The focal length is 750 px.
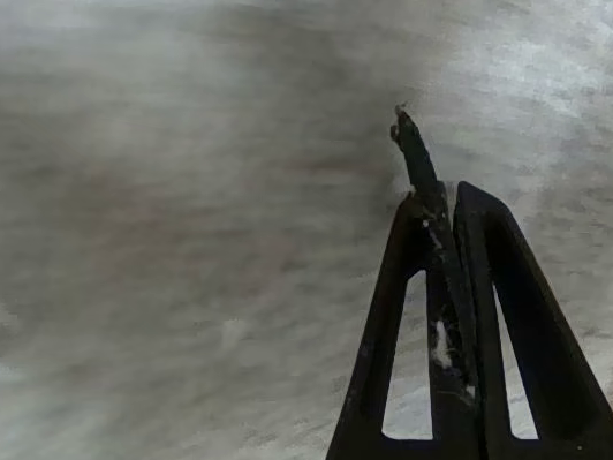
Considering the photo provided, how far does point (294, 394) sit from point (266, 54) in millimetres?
71

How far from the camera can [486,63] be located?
160mm

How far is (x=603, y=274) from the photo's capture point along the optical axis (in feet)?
0.661

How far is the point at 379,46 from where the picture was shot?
14.8 cm

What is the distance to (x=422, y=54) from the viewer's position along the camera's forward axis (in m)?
0.153

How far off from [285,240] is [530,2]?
7.4cm

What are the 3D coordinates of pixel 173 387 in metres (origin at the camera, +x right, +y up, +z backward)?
(-0.025, -0.030, -0.147)

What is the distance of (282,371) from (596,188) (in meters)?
0.095

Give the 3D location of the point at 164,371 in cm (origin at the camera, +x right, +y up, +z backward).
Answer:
(-2.6, -2.7, -14.5)

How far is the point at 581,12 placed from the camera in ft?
0.545

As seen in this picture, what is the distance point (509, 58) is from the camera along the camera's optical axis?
0.534ft

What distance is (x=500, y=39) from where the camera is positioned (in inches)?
6.30

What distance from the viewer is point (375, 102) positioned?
0.151 metres

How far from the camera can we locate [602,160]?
18.6 cm

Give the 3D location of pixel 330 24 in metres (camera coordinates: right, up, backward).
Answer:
(0.005, 0.038, -0.141)
